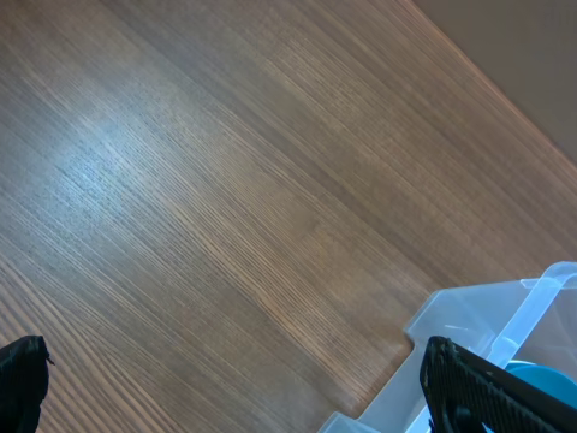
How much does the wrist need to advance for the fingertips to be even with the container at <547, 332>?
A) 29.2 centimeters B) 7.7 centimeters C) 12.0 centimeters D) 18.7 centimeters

D

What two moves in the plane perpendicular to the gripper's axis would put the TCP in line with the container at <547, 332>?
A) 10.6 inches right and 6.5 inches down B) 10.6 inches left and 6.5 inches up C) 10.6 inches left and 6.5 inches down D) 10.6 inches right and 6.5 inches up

A

